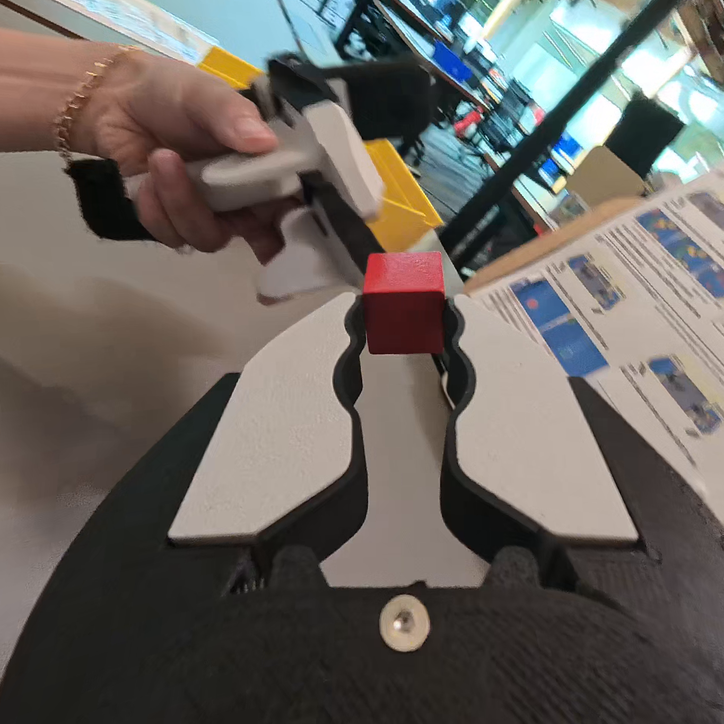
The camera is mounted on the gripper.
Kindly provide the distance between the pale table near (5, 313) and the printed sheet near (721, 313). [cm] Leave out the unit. 54.4
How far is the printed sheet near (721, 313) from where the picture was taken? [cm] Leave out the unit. 34.1
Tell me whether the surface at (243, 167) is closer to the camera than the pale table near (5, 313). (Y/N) Y.
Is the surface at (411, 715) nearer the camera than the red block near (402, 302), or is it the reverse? surface at (411, 715)
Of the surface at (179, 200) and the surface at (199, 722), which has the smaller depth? surface at (199, 722)
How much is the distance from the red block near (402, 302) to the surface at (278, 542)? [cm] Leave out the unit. 7.9
